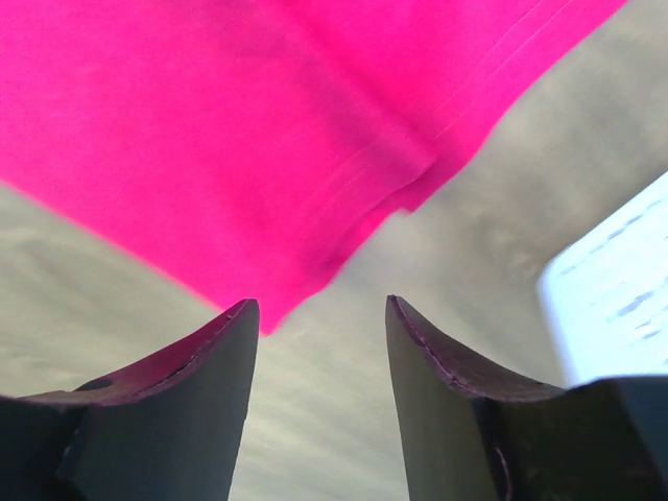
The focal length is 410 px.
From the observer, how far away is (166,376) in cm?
8.0

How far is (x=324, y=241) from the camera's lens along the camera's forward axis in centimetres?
19.3

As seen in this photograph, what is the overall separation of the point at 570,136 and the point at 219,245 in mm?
162

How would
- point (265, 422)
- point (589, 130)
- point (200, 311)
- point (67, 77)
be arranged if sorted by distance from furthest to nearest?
1. point (265, 422)
2. point (200, 311)
3. point (589, 130)
4. point (67, 77)

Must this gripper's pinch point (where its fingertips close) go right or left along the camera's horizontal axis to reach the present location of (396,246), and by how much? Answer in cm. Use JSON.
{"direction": "right", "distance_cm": 3.4}

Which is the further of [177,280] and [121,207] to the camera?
[177,280]

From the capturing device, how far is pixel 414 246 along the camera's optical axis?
0.651 feet

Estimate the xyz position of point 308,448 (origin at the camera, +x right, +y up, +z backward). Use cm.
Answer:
(-1.8, -13.0, -27.3)

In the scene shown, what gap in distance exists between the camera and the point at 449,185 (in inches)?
7.21

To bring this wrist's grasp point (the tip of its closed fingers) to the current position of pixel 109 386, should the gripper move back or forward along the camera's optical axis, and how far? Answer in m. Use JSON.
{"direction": "back", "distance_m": 0.077}

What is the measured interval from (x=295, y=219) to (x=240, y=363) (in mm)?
84

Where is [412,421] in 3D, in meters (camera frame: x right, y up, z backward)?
(0.018, -0.038, -0.094)

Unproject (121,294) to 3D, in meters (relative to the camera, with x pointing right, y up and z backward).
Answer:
(-0.104, -0.020, -0.199)

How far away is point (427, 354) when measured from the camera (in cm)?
9.0

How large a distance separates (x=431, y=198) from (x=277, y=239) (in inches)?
2.85

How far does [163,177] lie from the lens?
6.73 inches

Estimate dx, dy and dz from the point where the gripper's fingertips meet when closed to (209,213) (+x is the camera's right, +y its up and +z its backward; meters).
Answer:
(-0.050, 0.037, -0.032)

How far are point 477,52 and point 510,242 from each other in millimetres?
90

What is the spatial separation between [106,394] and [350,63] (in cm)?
13.6

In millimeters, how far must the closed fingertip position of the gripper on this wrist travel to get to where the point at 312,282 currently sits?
55

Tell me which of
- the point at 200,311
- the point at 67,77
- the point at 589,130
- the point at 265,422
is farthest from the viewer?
the point at 265,422

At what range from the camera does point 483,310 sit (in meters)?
0.222

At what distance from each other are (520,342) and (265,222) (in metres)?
0.161

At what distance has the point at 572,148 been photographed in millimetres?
178

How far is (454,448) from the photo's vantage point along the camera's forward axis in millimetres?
61

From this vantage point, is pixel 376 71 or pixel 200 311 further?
pixel 200 311
